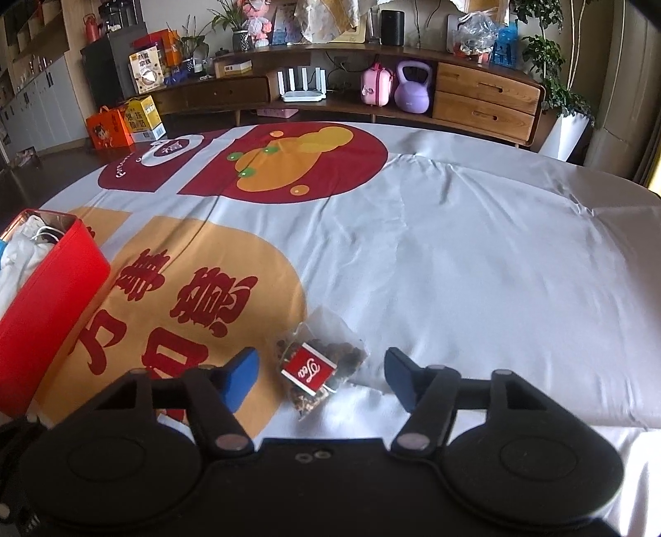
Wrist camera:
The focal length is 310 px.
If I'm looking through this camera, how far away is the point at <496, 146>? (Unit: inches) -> 14.4 in.
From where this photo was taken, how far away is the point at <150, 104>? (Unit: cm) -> 153.4 cm.
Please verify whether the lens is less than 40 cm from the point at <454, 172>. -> Yes.
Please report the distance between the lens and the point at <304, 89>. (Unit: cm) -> 149.5 cm.
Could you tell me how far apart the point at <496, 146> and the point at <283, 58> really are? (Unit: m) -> 1.495 m.
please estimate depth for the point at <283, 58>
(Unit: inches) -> 53.1 in.
